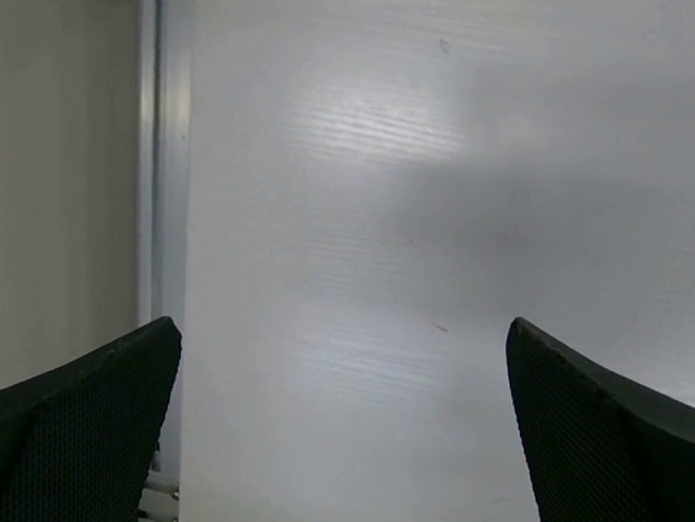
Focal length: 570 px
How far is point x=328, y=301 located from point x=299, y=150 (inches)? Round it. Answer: Approximately 4 in.
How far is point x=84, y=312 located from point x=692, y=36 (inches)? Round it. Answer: Approximately 17 in.
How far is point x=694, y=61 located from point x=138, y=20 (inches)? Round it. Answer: Approximately 13 in.
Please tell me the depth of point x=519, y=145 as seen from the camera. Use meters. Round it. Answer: Maybe 0.33 m.
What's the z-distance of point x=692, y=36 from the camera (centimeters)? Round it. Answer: It's 29 cm away.
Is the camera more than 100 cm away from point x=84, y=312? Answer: Nope.
